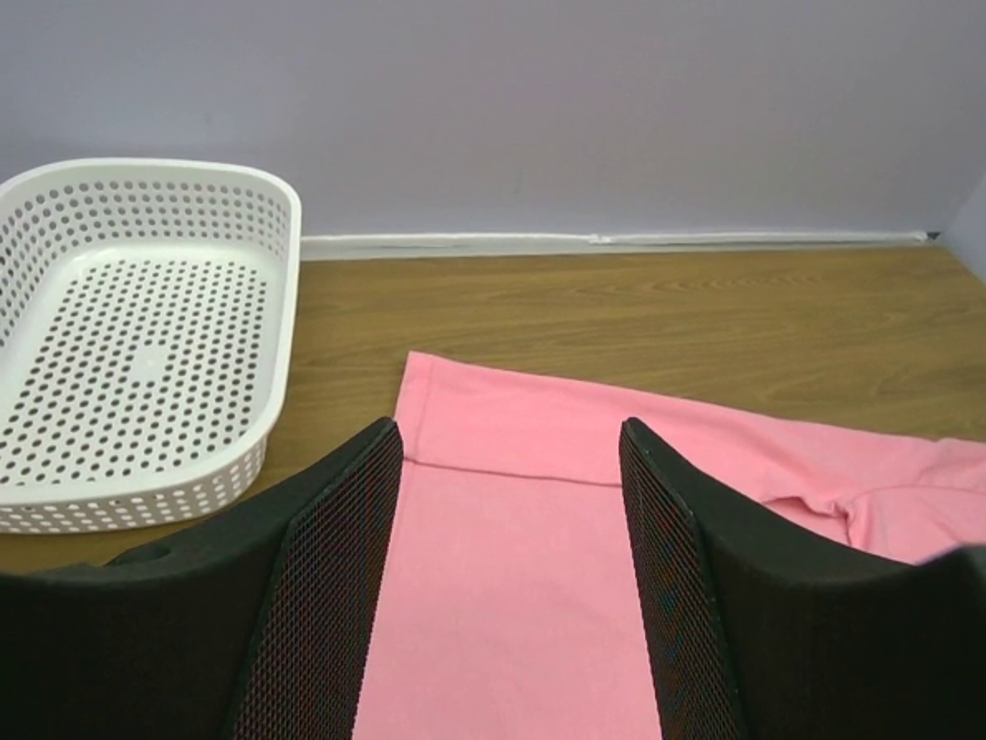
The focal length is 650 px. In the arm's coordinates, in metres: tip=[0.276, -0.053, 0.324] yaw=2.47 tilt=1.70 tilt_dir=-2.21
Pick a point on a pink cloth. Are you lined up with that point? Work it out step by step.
Pink cloth: pixel (508, 631)
Where the gripper would land if it went straight down: below the picture
Gap right in the picture ≈ 0.043 m
Gap up in the picture ≈ 0.088 m
Picture right, in the arm's axes = (cos(yaw), sin(yaw)) = (cos(2.47), sin(2.47)) = (-0.783, 0.622)
Picture up, in the arm's axes = (-sin(yaw), cos(yaw)) = (-0.622, -0.783)
Move = gap right · picture right + gap up · picture up = 0.043 · (-0.783, 0.622) + 0.088 · (-0.622, -0.783) = (-0.088, -0.042) m
Target = tip + move = (0.276, -0.053) + (-0.088, -0.042) = (0.188, -0.095) m
Distance to move = √((-0.088)² + (-0.042)²) = 0.098 m
Lined up (within 0.02 m)? 0.098 ≥ 0.02, so no
